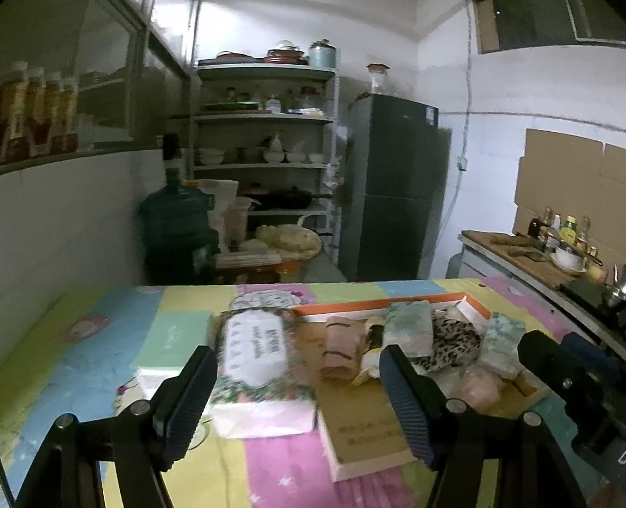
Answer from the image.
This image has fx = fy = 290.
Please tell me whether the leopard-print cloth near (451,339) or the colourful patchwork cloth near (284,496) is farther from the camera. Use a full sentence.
From the camera's viewpoint, the farther of the leopard-print cloth near (451,339) and the colourful patchwork cloth near (284,496) is the leopard-print cloth.

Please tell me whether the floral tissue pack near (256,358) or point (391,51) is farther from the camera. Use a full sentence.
From the camera's viewpoint, the farther of the floral tissue pack near (256,358) and point (391,51) is point (391,51).

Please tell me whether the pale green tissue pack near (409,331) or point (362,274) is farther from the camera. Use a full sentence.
From the camera's viewpoint, the farther of the pale green tissue pack near (409,331) and point (362,274) is point (362,274).

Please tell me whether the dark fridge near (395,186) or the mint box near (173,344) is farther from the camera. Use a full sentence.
From the camera's viewpoint, the farther of the dark fridge near (395,186) and the mint box near (173,344) is the dark fridge.

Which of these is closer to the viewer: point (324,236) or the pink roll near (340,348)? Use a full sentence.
Of point (324,236) and the pink roll near (340,348), the lower depth value goes to the pink roll near (340,348).

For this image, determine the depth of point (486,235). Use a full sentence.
The distance from the camera to point (486,235) is 117.9 centimeters.

